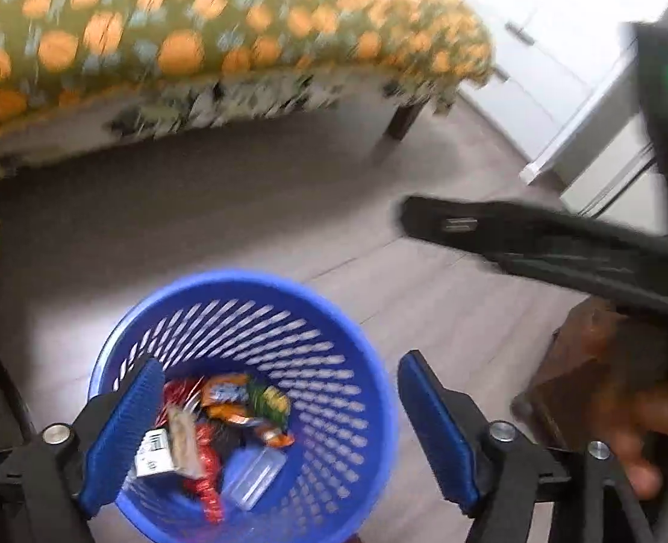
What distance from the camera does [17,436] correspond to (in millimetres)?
314

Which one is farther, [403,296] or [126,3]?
[403,296]

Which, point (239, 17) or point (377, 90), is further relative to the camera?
point (377, 90)

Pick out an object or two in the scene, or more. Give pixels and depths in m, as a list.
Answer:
- bin (343, 345): 0.346 m

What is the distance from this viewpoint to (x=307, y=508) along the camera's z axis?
314 mm

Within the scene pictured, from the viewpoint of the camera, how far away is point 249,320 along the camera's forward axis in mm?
370

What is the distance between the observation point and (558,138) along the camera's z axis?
1.272m

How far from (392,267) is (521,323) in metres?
0.427

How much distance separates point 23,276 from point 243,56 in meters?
0.468

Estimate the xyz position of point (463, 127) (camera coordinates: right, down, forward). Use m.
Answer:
(0.571, -0.606, 1.433)

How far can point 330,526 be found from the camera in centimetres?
25.2

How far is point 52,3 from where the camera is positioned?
0.203 meters

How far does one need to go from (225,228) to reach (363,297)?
28.9cm

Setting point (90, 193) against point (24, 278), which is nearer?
point (24, 278)

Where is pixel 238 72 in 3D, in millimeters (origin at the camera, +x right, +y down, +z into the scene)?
(-106, -237, 381)

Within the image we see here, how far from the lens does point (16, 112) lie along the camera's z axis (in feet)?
0.776

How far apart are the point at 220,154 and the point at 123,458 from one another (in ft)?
2.475

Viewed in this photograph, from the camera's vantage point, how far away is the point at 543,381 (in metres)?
0.700
